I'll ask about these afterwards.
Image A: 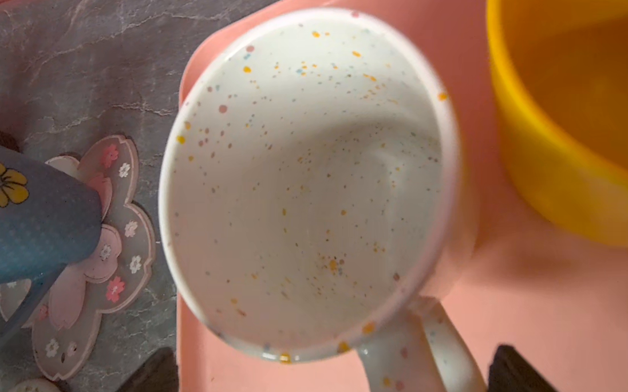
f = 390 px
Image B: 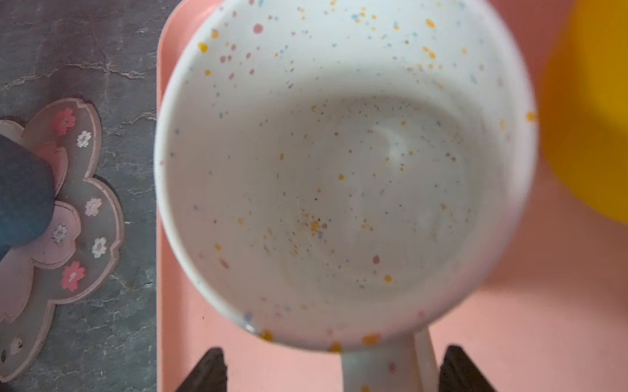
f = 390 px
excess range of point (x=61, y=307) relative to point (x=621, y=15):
155mm
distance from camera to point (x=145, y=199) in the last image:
219mm
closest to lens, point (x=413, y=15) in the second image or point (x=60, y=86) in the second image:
point (x=413, y=15) in the second image
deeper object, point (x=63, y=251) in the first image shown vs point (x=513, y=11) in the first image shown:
point (x=63, y=251) in the first image shown
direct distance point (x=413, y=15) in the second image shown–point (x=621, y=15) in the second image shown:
41mm
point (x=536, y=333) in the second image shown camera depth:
149mm
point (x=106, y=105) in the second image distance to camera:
240mm
